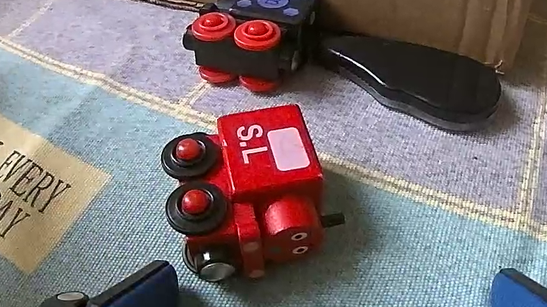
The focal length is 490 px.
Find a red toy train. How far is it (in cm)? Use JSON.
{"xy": [246, 203], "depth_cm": 14.4}
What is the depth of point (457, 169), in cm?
18.7
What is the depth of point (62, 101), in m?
0.21
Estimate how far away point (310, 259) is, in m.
0.16
